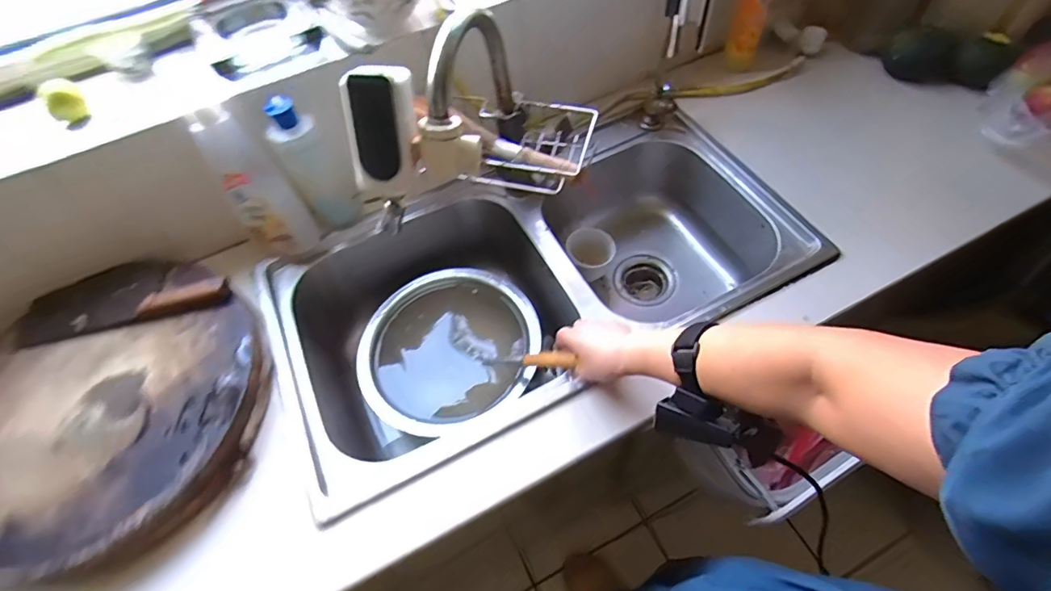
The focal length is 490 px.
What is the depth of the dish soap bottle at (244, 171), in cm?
68.1
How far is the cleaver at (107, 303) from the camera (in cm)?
67.8
